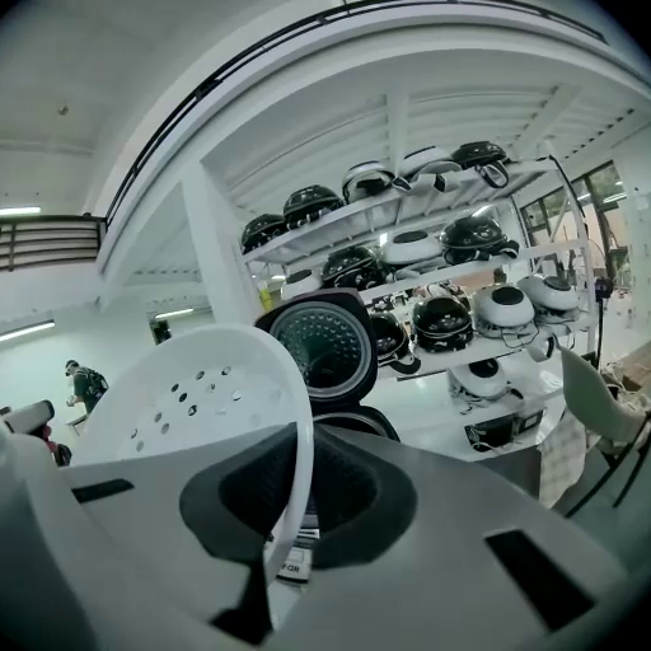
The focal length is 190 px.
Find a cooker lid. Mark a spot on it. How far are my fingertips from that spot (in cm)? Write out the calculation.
Where the fingertips would meet: at (291, 422), depth ≈ 10.7 cm
Cooker lid: at (326, 337), depth ≈ 41.6 cm
Ahead = object depth - fingertip depth = 41.6 - 10.7 = 30.9 cm
Right of the fingertips ≈ 5.7 cm
Down from the fingertips ≈ -4.0 cm
Straight-line distance = sqrt(ahead^2 + right^2 + down^2) = sqrt(30.9^2 + 5.7^2 + (-4.0)^2) = 31.7 cm
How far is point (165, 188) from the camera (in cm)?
111.8
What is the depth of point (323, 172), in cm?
183.8
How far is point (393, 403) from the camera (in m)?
1.290
